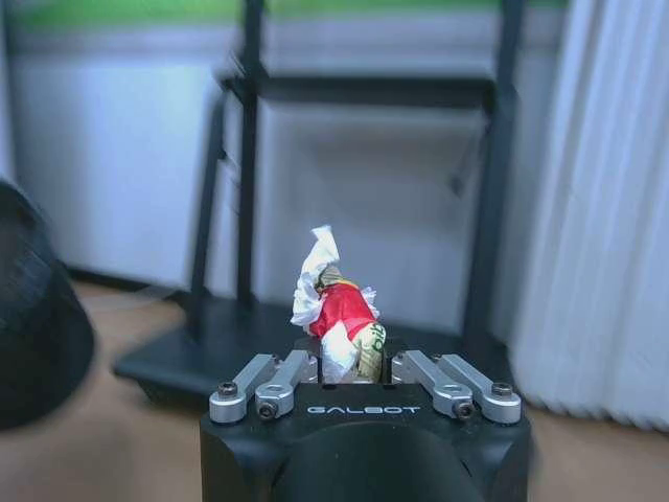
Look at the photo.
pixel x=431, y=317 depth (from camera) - 98.1 cm
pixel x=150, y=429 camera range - 66.6 cm
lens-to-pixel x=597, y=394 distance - 75.2 cm
